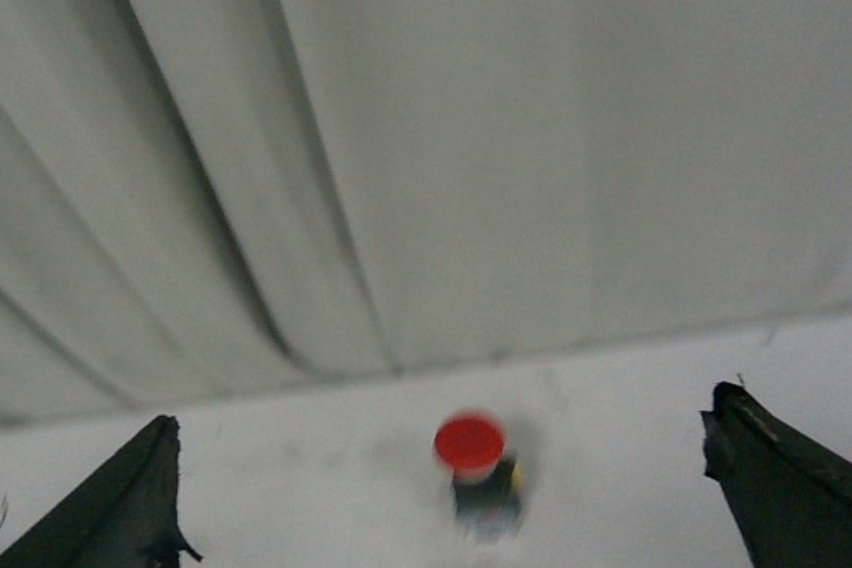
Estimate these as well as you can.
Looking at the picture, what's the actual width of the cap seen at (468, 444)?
3 cm.
